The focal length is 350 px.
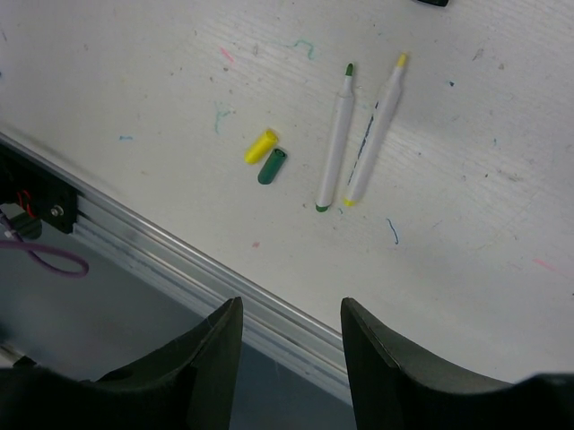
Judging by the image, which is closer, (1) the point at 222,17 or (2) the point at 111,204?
(1) the point at 222,17

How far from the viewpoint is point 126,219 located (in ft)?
1.280

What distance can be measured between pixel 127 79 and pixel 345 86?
0.191 metres

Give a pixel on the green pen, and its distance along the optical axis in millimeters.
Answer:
(336, 143), 255 millimeters

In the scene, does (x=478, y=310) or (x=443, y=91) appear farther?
(x=478, y=310)

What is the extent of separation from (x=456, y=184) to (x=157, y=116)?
0.821 feet

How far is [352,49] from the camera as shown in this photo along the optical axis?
0.226m

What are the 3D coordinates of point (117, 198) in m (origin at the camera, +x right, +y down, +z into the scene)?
(-0.191, -0.024, 0.380)

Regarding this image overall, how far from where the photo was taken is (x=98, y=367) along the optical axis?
2.050 ft

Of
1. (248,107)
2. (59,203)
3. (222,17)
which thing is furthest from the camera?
(59,203)

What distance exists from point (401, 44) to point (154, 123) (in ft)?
0.704

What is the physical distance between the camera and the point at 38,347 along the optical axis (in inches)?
26.79

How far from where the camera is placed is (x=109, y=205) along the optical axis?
386 millimetres

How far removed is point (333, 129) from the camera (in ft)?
0.823

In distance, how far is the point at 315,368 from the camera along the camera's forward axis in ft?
1.307

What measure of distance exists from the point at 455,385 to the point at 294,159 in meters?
0.234

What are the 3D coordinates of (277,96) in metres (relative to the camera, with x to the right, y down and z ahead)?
(-0.012, -0.092, 0.260)

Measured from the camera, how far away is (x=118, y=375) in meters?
0.071
